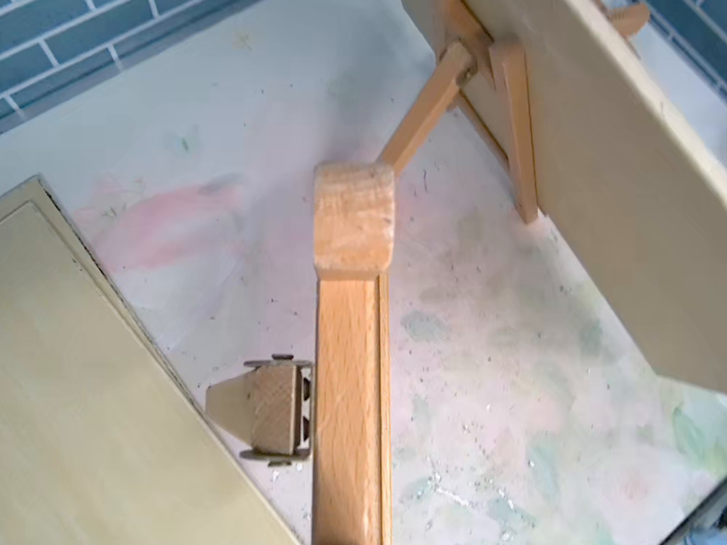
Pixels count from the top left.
Prompt: Which is further off, the standing easel at 510,110 or the point at 687,182?
(A) the point at 687,182 (B) the standing easel at 510,110
Response: B

Prompt: camera distance: the point at 565,130 less than the point at 609,377?
(A) No (B) Yes
Response: B

Prompt: How far from the camera would you say the point at 220,15 is?
(A) 119 centimeters (B) 237 centimeters (C) 472 centimeters (D) 60 centimeters
Response: D

Prompt: The point at 486,421 closer than 100 centimeters to the lens?
(A) Yes (B) No
Response: A

Prompt: What's the z-distance of the point at 623,384 from the camera?
(A) 24 centimeters (B) 50 centimeters
Response: B

